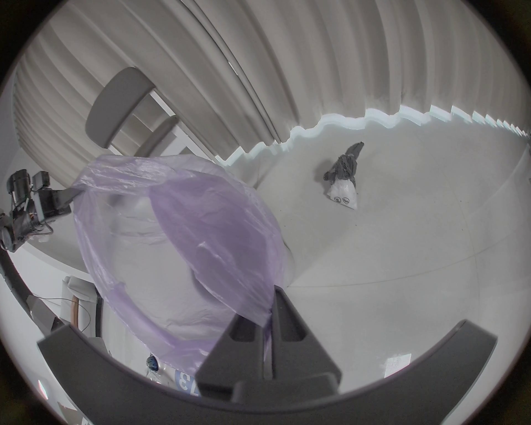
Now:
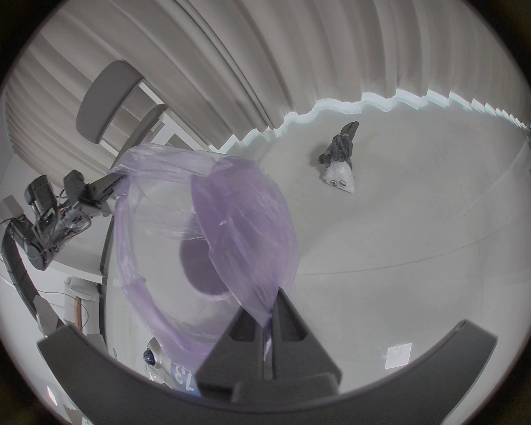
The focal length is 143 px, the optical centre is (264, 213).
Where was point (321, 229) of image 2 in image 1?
[324, 244]
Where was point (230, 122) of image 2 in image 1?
[238, 135]
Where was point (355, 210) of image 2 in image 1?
[357, 225]
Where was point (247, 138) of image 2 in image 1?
[254, 151]
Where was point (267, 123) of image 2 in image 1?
[274, 137]
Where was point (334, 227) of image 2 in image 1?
[336, 242]
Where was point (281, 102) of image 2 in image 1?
[289, 117]
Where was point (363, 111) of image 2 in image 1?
[367, 127]
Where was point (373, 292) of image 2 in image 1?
[373, 304]
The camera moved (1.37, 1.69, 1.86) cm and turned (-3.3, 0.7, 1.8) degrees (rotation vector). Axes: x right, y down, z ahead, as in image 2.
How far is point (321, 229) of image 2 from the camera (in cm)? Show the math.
Same point in image 1: (324, 244)
Lens distortion: small
Without the rotation = (324, 244) rotated by (3.3, -0.7, -1.8) degrees = (322, 234)
Parallax in y = 234 - 229 = 5 px, too small to triangulate
Depth by eye ≈ 41.3 cm
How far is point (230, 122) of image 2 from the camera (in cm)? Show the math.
Same point in image 1: (238, 135)
Lens distortion: too large to triangulate
Depth by eye ≈ 66.7 cm
